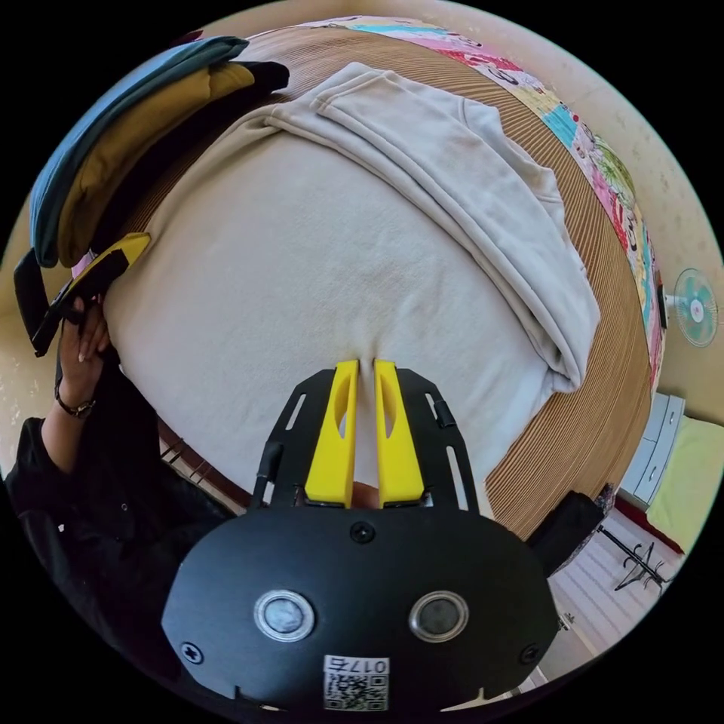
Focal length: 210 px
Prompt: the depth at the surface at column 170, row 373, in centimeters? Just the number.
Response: 15.7

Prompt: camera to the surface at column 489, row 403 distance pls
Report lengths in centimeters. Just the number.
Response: 21.4

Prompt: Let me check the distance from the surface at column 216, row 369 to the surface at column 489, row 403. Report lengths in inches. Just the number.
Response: 11.1

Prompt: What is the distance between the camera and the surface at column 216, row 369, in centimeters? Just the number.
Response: 16.5

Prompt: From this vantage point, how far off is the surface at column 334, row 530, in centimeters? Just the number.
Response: 4.5

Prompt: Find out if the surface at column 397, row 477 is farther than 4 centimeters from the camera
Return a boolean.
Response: True

